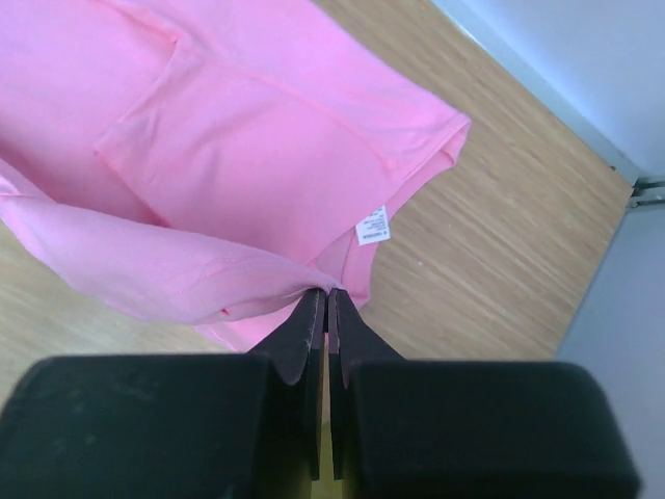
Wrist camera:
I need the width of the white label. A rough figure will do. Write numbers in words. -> Three centimetres.
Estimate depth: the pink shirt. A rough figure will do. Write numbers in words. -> Thirty-three centimetres.
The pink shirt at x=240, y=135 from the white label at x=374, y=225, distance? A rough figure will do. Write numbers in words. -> Fourteen centimetres.
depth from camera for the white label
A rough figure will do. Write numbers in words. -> Thirty-six centimetres.
